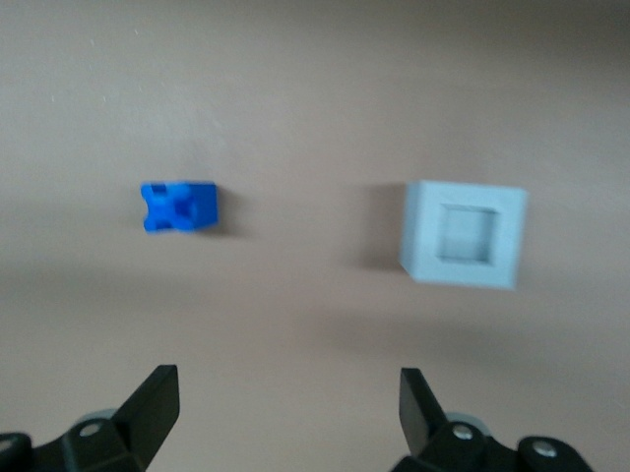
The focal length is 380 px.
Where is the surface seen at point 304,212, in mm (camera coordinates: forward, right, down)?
(424, -16, -26)

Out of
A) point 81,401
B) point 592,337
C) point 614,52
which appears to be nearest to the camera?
point 614,52

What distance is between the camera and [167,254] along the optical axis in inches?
17.20

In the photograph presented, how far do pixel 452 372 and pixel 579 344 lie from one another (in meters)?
0.148

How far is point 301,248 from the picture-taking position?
0.429 meters

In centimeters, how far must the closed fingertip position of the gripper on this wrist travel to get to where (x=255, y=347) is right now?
30.9

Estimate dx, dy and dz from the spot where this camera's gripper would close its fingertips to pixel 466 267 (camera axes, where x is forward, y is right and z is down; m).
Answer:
(0.191, 0.144, -0.025)

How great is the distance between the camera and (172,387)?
0.442 ft

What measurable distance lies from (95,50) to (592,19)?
0.525 m

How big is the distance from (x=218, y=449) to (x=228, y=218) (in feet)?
0.947

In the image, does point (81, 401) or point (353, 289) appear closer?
point (353, 289)

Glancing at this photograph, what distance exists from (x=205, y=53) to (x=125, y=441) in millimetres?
402

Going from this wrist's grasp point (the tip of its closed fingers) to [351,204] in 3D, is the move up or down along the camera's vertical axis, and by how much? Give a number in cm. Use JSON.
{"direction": "up", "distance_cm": 8.9}

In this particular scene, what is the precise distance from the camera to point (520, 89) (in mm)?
398

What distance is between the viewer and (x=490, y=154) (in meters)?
0.408

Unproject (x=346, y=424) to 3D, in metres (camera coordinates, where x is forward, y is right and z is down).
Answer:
(0.455, 0.033, 0.227)

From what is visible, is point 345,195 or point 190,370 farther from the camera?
point 190,370

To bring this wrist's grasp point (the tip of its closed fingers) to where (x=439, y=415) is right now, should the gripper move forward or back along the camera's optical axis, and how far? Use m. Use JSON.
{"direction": "back", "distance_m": 0.047}

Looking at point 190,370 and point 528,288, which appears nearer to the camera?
point 528,288

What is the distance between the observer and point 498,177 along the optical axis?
411 mm

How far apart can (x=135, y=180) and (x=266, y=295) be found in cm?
19.8

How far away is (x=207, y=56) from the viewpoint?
406 mm

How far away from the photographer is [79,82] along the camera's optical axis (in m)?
0.415

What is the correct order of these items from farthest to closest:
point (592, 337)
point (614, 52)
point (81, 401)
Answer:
point (81, 401), point (592, 337), point (614, 52)

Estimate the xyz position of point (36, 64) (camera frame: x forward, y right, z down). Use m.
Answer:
(0.415, -0.312, -0.190)

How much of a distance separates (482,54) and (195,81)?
0.308 meters

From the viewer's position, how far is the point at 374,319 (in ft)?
1.433
